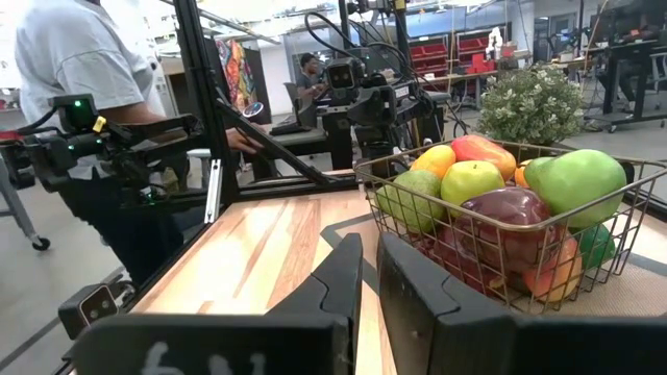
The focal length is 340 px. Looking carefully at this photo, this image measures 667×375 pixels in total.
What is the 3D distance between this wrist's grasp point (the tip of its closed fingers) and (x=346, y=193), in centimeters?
61.5

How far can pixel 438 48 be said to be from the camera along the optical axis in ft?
11.961

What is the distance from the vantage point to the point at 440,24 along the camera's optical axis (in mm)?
3658

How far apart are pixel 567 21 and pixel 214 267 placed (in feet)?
15.115

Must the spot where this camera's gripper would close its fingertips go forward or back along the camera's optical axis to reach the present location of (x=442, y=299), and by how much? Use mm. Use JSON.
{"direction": "back", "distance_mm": 42}

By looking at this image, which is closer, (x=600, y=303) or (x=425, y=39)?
(x=600, y=303)

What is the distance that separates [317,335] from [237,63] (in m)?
2.639

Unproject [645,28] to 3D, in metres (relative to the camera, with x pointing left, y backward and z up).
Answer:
(-2.857, -3.098, 1.480)

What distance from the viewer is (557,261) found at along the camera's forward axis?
0.292m

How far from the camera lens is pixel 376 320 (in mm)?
341

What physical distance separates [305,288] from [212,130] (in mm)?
623

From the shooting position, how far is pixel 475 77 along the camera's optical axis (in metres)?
3.542

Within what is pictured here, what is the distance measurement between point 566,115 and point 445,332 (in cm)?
63.2

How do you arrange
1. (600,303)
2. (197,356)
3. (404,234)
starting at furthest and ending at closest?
(404,234) → (600,303) → (197,356)

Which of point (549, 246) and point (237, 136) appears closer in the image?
point (549, 246)

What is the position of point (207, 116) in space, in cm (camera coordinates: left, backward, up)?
(23.4, -62.7, 13.6)

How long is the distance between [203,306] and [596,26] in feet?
14.131

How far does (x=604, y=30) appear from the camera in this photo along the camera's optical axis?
3254 mm

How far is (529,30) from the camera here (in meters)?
3.698

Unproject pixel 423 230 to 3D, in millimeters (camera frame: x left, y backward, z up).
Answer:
(-96, -366, -44)

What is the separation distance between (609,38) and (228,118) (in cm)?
407.4

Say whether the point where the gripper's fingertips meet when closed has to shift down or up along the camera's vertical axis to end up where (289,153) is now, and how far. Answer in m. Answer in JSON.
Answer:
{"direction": "up", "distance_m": 0.092}

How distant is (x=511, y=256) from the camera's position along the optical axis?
295mm

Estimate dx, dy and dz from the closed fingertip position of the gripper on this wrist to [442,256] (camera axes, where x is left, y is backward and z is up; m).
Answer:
(-0.104, -0.250, -0.052)

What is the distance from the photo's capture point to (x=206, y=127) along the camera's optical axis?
0.634 meters

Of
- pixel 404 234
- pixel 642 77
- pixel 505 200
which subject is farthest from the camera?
pixel 642 77

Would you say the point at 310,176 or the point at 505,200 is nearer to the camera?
the point at 505,200
